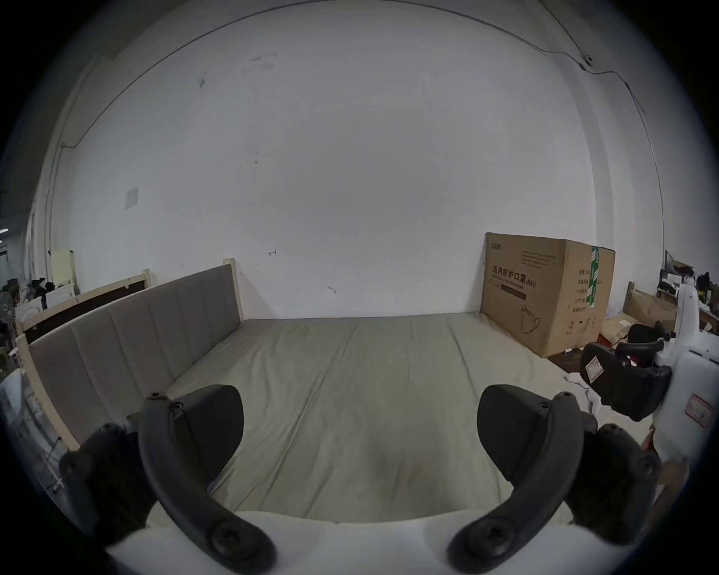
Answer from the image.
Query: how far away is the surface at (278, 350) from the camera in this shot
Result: 33.4 in
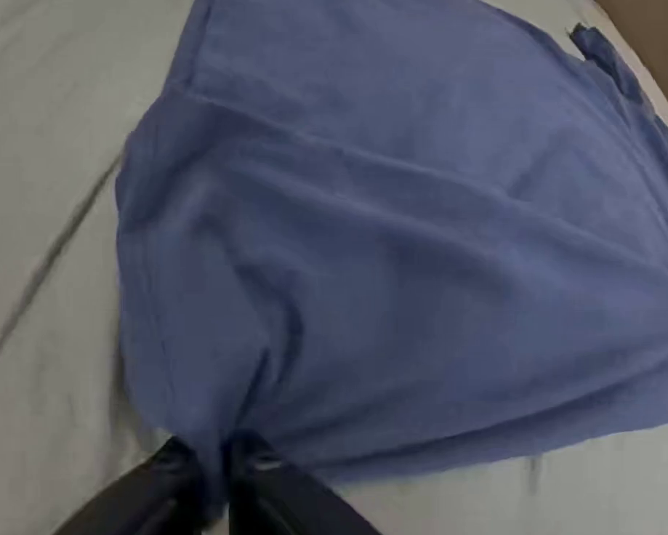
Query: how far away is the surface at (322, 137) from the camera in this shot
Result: 7.1 in
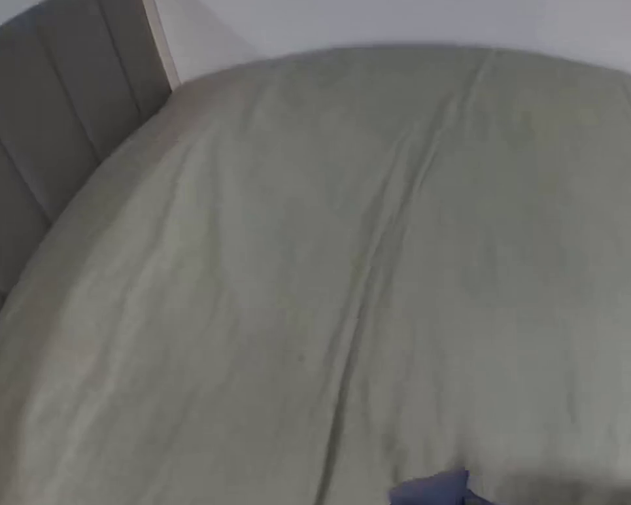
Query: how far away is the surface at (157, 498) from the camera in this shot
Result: 8.2 in
